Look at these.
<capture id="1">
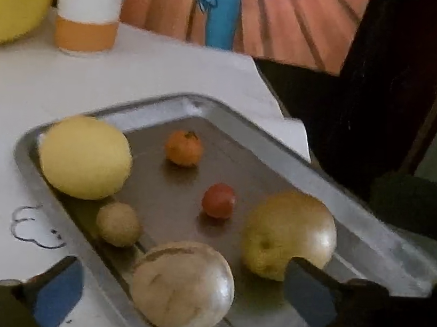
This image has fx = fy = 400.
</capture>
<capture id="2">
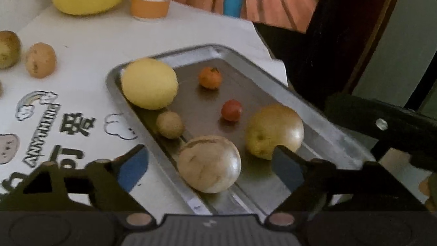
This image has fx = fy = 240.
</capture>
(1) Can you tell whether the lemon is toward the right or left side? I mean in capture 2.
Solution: Left
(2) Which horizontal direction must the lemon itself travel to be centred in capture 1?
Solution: Right
